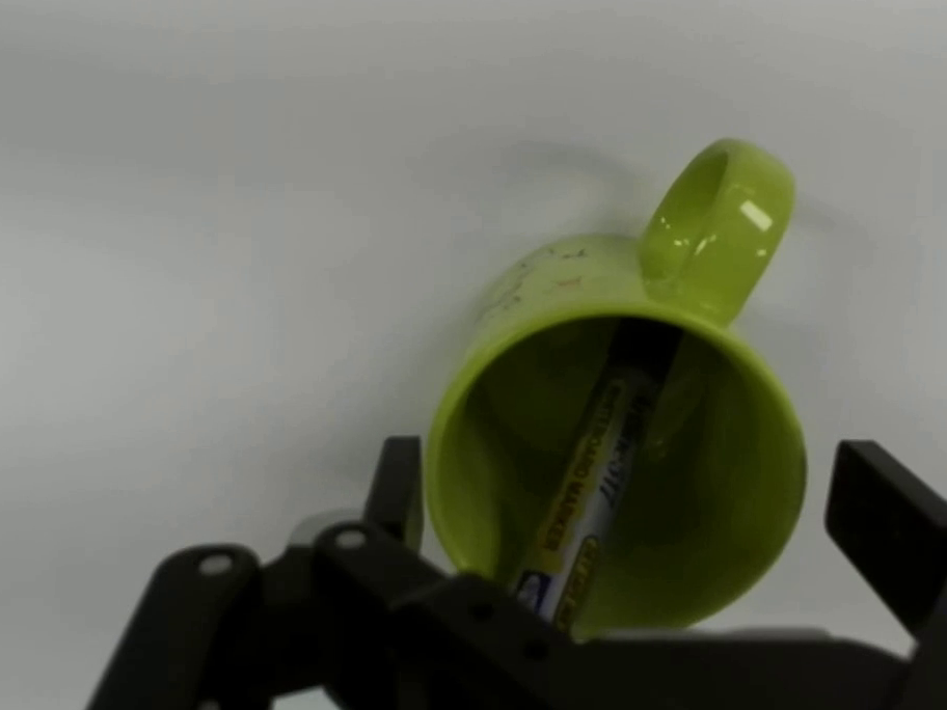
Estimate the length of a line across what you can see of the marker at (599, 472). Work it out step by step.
Actual size ~ 1.6 cm
Edge pixels: (571, 461), (627, 483)
Size in the image = sqrt((627 - 571)**2 + (483 - 461)**2) = 60 px
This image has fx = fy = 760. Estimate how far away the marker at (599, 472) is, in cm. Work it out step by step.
Distance = focal length * actual size / size in the image = 760 * 1.6 / 60 = 20.3 cm
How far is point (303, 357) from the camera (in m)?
0.275
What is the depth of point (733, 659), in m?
0.092
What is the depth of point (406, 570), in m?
0.108
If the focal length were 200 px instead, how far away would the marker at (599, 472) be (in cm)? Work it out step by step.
Distance = focal length * actual size / size in the image = 200 * 1.6 / 60 = 5.3 cm
